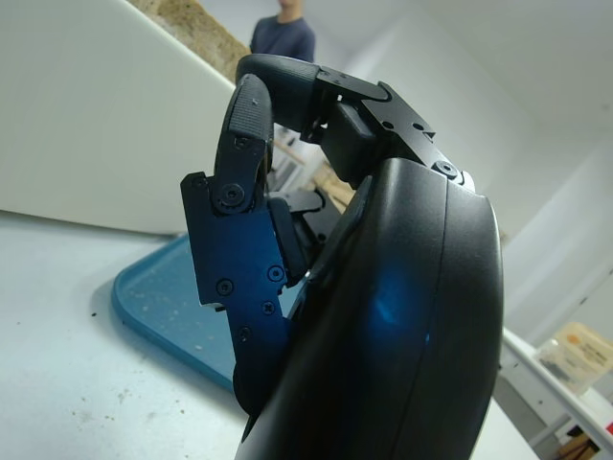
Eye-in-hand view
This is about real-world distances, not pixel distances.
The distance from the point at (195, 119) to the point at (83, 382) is 19.1 cm.
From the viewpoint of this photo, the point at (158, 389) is 16.6 cm away.
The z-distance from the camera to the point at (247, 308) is 7.3 cm.
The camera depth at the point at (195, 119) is 23.4 cm.
